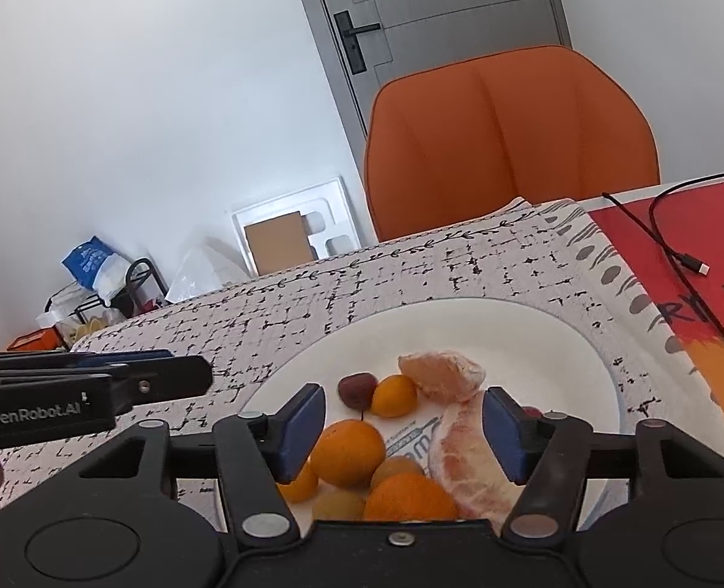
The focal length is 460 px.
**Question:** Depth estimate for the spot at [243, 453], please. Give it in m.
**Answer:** about 0.079 meters

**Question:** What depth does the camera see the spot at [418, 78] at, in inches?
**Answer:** about 27.3 inches

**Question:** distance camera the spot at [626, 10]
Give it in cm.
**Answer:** about 89.6 centimeters

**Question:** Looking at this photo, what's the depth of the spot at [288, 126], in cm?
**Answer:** about 161.0 centimeters

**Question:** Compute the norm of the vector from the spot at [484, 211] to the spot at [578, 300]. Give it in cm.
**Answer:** about 42.9 centimeters

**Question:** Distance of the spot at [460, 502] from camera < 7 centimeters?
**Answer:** nope

